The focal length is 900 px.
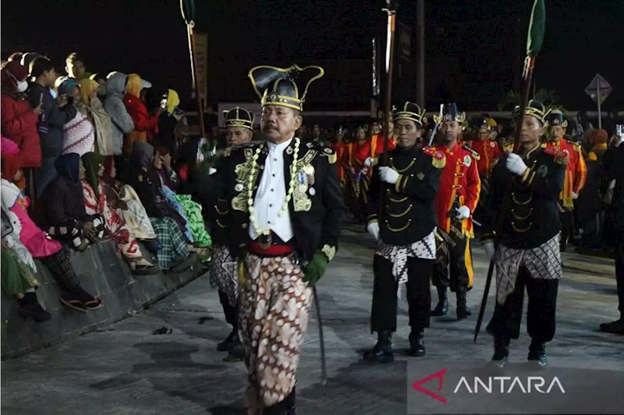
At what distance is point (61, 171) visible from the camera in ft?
27.6

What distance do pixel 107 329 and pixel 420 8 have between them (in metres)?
11.0

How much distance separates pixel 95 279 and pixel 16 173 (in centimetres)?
146

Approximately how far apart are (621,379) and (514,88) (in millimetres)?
27177

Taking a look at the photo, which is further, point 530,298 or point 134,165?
point 134,165

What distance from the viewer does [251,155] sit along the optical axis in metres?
5.55

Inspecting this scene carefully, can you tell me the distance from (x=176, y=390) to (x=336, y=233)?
2010 millimetres

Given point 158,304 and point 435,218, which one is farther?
point 158,304

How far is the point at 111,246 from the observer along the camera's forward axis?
9.52 m

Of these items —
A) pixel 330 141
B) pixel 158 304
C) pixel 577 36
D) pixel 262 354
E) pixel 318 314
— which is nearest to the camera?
pixel 262 354

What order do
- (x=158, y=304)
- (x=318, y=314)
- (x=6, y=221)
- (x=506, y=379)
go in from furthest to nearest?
(x=158, y=304)
(x=6, y=221)
(x=318, y=314)
(x=506, y=379)

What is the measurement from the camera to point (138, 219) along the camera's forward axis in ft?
32.6

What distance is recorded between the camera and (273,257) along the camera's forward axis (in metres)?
5.35

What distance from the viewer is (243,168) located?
5520 mm

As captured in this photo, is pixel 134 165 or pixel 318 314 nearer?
pixel 318 314

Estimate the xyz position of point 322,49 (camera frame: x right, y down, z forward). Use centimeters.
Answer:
(38, -570, 3250)

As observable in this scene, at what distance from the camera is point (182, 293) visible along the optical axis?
35.4ft

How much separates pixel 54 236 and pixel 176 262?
8.46ft

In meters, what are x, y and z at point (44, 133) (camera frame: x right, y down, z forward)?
(-2.67, -0.74, 8.97)

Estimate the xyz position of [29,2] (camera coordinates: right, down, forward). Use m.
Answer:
(-7.70, -5.58, 24.47)

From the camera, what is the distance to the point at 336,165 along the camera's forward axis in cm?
561

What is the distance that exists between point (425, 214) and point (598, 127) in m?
10.2

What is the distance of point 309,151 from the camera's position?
18.0 ft
